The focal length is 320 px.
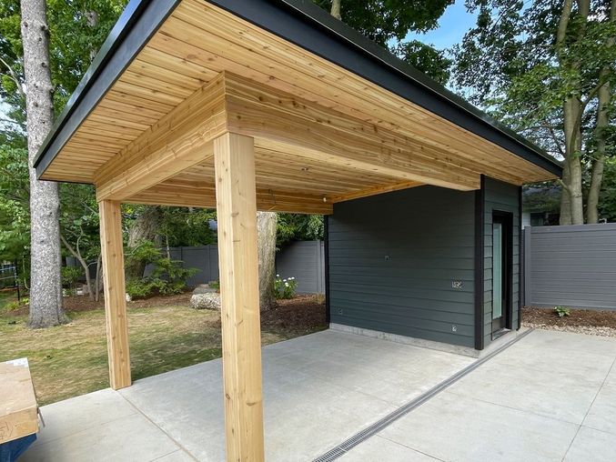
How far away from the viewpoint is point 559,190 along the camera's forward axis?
37.5 feet

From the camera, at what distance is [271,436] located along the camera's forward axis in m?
2.39

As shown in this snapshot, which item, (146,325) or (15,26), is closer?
(146,325)

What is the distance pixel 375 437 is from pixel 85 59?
37.6ft

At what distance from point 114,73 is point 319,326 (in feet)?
16.5

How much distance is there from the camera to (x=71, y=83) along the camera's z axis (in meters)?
9.59

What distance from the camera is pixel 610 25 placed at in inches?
221

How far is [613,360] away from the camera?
370 cm

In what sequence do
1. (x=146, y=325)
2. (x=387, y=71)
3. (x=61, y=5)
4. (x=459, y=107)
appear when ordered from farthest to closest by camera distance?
(x=61, y=5) → (x=146, y=325) → (x=459, y=107) → (x=387, y=71)

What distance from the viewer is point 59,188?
7.30 meters

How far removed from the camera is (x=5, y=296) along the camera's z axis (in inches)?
399

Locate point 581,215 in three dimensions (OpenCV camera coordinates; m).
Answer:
(5.49, -0.30, 6.52)

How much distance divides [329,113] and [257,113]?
1.86 feet

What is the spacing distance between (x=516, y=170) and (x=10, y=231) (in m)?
9.88

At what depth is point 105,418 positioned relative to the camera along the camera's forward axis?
2708 millimetres

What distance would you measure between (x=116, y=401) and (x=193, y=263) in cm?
880

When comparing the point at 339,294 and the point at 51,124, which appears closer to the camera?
the point at 339,294

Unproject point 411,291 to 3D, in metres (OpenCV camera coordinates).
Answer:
(1.44, 0.84, 4.48)

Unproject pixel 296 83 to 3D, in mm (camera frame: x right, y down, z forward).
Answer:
(-64, -797, 1736)

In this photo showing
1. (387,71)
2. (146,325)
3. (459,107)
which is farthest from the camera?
(146,325)

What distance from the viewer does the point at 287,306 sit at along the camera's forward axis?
7.61m

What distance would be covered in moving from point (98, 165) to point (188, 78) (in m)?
2.13
